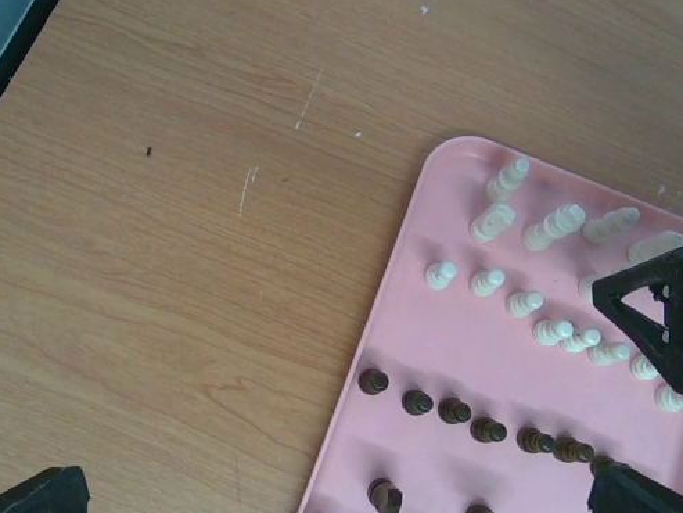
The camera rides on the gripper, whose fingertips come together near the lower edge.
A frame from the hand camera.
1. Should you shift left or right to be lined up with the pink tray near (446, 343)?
right
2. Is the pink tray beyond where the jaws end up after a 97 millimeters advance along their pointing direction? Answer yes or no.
yes
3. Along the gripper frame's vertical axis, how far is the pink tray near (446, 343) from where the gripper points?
91 millimeters down
